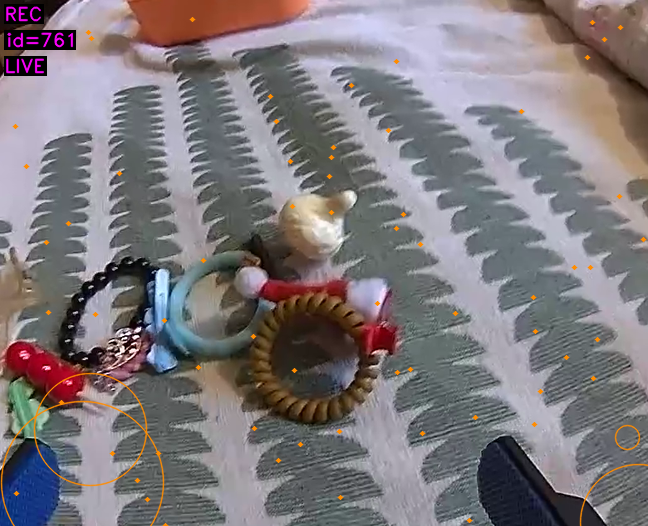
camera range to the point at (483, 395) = 20.7cm
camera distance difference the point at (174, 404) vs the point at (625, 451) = 4.7cm
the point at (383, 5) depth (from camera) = 49.5cm
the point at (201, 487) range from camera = 19.5cm
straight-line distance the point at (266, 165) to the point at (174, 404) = 17.2cm
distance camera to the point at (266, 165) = 33.4cm
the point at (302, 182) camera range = 31.0cm
